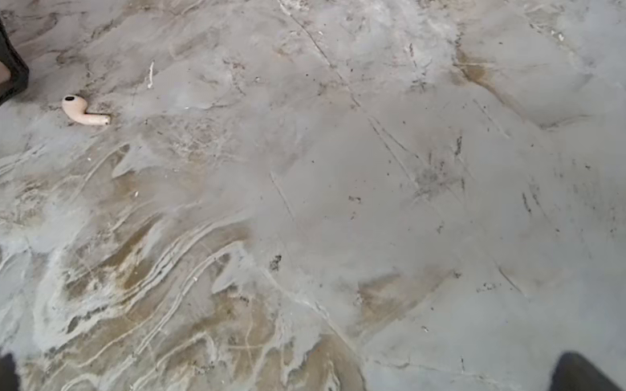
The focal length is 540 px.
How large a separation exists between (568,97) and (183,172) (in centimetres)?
24.8

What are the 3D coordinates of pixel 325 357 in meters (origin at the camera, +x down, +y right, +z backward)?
(0.079, 0.006, -0.317)

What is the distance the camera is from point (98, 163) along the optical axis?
1.131 ft

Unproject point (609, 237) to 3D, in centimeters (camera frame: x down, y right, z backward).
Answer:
(1.9, 16.8, -32.8)

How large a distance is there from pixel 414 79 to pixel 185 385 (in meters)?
0.217

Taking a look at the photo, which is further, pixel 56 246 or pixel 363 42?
pixel 363 42

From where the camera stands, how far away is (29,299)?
1.074 ft

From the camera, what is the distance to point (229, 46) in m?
0.361

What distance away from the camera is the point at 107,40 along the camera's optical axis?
1.197 ft

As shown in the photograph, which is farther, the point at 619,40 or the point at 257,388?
the point at 619,40

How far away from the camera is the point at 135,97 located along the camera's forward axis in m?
0.355

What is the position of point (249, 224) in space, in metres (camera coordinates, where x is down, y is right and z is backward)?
(0.014, -0.039, -0.334)

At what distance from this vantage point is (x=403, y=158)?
34.1 centimetres

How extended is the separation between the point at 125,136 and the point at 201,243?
8.5cm

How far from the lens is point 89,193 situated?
1.118ft

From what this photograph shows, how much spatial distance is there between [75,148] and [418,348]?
9.33 inches

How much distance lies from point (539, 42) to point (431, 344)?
193mm

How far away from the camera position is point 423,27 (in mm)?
361

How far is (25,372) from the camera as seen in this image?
319 millimetres

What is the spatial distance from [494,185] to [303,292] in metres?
0.128
